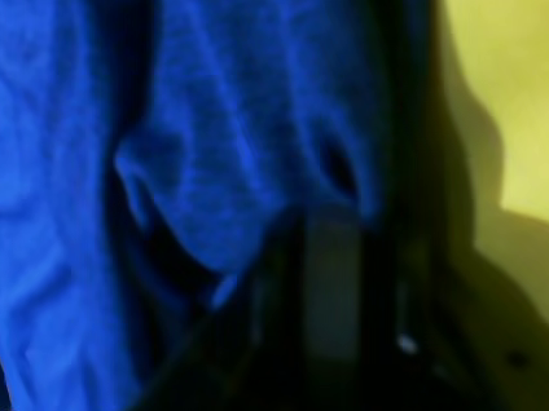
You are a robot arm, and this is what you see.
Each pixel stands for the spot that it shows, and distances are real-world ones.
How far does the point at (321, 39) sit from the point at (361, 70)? 0.7 centimetres
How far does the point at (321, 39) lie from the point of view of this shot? 11.0 centimetres
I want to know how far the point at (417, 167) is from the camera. 11.2 centimetres
